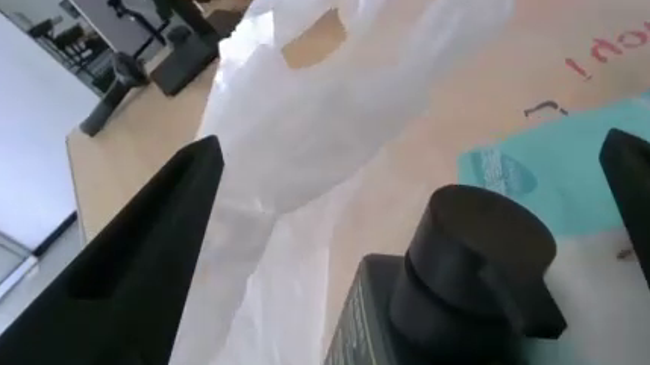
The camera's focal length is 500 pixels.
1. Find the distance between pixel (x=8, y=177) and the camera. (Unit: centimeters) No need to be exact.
334 centimeters.
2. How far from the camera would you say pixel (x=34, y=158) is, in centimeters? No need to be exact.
337 centimeters.
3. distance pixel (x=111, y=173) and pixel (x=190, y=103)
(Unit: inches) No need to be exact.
5 inches.
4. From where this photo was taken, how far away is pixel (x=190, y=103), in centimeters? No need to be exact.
69 centimeters.
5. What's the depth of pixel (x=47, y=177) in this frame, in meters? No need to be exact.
3.44 meters.
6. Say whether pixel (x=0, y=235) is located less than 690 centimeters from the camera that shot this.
Yes.
